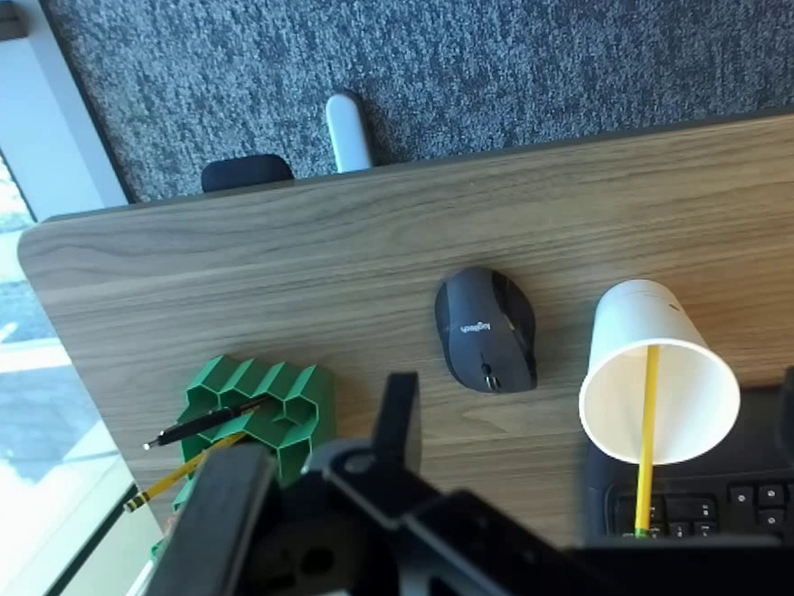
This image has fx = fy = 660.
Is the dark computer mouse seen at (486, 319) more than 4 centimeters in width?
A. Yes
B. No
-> A.
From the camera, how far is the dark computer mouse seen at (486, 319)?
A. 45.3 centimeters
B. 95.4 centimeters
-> A.
